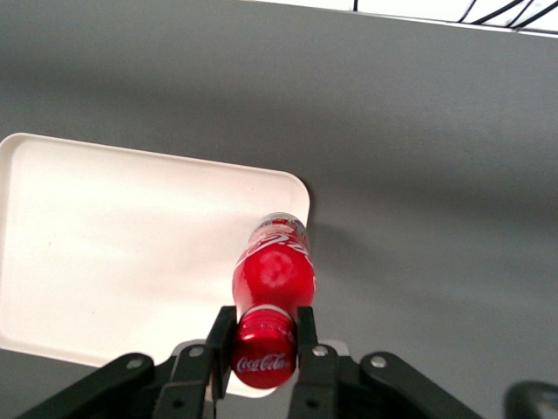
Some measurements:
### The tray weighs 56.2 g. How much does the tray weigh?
The tray weighs 56.2 g.

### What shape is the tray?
Rectangular with rounded corners

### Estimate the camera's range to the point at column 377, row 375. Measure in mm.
96 mm

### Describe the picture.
A black robotic gripper is at a red Coca-Cola bottle, beside a pale tray on a grey surface.

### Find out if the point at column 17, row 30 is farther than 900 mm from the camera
No

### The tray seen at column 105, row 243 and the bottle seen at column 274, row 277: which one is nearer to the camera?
The bottle

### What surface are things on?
They are on a plain, smooth grey surface.

